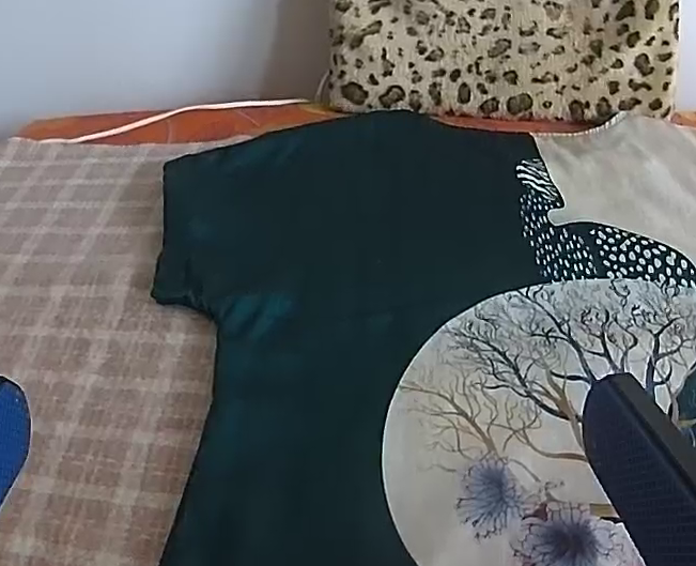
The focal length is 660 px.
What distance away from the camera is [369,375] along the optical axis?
1.227 feet

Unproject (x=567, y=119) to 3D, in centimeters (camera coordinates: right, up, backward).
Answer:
(22.4, 15.9, -62.6)

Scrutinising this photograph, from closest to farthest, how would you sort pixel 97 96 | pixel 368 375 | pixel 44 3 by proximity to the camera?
pixel 368 375, pixel 44 3, pixel 97 96

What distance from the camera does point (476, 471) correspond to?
320mm

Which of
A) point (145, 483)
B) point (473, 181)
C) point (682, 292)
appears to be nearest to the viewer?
point (145, 483)

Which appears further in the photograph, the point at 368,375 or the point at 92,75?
the point at 92,75

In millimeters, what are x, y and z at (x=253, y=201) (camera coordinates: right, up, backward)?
(-73, 63, -504)

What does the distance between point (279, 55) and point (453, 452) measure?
1.779 ft

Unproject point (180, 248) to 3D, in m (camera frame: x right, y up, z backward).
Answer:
(-0.118, 0.023, -0.454)

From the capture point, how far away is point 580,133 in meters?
0.60

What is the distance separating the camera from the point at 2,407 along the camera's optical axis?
99 millimetres

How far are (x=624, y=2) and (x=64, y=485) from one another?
636mm

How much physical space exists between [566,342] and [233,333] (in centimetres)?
20.0

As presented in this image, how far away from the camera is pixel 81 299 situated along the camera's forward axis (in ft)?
1.42

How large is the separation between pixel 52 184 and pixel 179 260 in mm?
207

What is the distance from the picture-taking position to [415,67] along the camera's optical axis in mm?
626

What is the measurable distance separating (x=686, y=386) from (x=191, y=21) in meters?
0.63

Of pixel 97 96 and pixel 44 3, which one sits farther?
pixel 97 96

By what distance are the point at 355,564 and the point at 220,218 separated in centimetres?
28.6

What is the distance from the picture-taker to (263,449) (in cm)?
33.2

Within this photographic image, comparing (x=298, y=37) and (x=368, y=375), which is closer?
(x=368, y=375)

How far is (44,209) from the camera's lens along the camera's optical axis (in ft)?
1.72

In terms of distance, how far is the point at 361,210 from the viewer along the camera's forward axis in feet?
1.63
